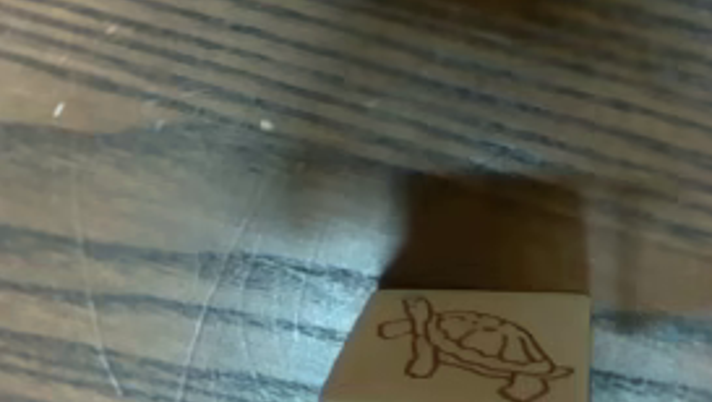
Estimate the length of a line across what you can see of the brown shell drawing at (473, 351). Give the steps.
Actual span ≈ 2.4 cm
Edges: (379, 327), (566, 375)
Apparent span = √((566 - 379)² + (375 - 327)²) = 193 px
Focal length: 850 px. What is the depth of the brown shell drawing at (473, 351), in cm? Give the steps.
Depth = focal length · actual span / apparent span = 850 · 2.4 / 193 = 10.6 cm
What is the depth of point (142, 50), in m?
0.119
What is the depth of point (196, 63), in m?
0.118
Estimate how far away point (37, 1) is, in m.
0.121
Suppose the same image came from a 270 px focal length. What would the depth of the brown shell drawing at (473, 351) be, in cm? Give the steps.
Depth = focal length · actual span / apparent span = 270 · 2.4 / 193 = 3.4 cm
